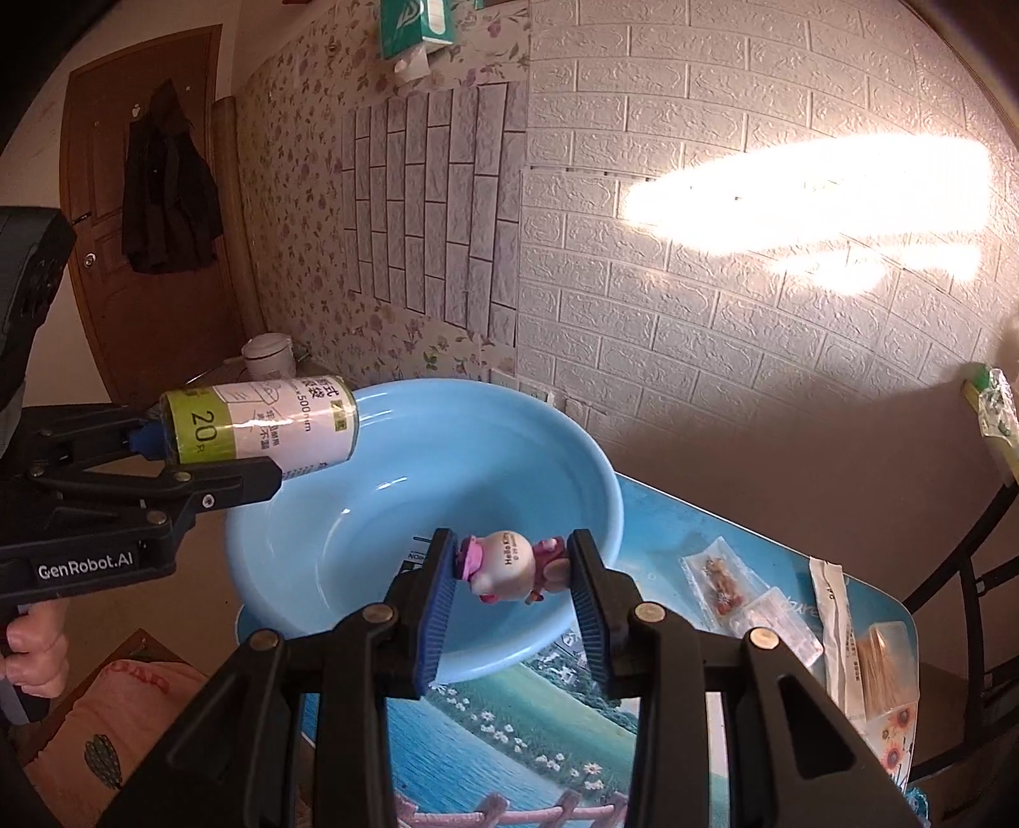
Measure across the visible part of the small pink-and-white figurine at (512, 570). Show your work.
Real size ~ 2.1 cm
Edge pixels: (512, 600), (513, 531)
Apparent size = sqrt((513 - 512)**2 + (600 - 531)**2) = 69 px
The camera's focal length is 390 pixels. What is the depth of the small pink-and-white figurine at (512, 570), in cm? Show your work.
Distance from the camera = focal length * real size / apparent size = 390 * 2.1 / 69 = 11.9 cm
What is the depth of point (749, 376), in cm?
58.2
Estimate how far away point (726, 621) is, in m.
0.252
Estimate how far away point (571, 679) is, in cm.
22.3
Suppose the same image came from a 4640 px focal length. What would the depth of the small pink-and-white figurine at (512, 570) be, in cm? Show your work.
Distance from the camera = focal length * real size / apparent size = 4640 * 2.1 / 69 = 141.2 cm
